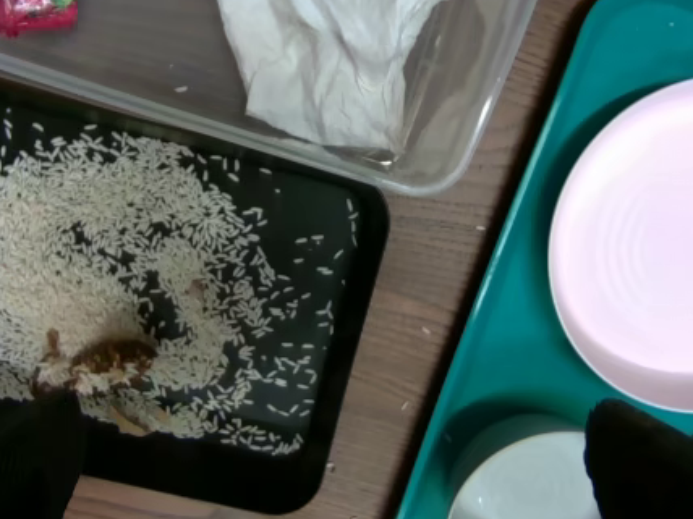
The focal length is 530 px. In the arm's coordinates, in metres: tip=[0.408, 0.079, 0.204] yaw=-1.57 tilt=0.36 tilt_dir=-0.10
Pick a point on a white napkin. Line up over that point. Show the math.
White napkin: pixel (327, 2)
Going straight down, the gripper lands at: (323, 256)
Error right in the picture ~ 0.001 m
Error up in the picture ~ 0.129 m
Picture right, in the arm's axes = (cos(yaw), sin(yaw)) = (cos(-1.57), sin(-1.57)) = (0.001, -1.000)
Picture up, in the arm's axes = (-sin(yaw), cos(yaw)) = (1.000, 0.001)
Move = error right * picture right + error up * picture up = 0.001 * (0.001, -1.000) + 0.129 * (1.000, 0.001) = (0.129, -0.001) m
Goal = tip + move = (0.408, 0.079) + (0.129, -0.001) = (0.537, 0.078) m
Length of the move = sqrt(0.129**2 + (-0.001)**2) = 0.129 m
Lined up already (within 0.02 m)? 0.129 >= 0.02, so no
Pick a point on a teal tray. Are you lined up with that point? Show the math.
Teal tray: pixel (677, 28)
Going straight down, the gripper lands at: (323, 256)
Error right in the picture ~ 0.197 m
Error up in the picture ~ 0.130 m
Picture right, in the arm's axes = (cos(yaw), sin(yaw)) = (cos(-1.57), sin(-1.57)) = (0.001, -1.000)
Picture up, in the arm's axes = (-sin(yaw), cos(yaw)) = (1.000, 0.001)
Move = error right * picture right + error up * picture up = 0.197 * (0.001, -1.000) + 0.130 * (1.000, 0.001) = (0.130, -0.197) m
Goal = tip + move = (0.408, 0.079) + (0.130, -0.197) = (0.538, -0.118) m
Length of the move = sqrt(0.130**2 + (-0.197)**2) = 0.236 m
Lined up (within 0.02 m)? 0.236 >= 0.02, so no
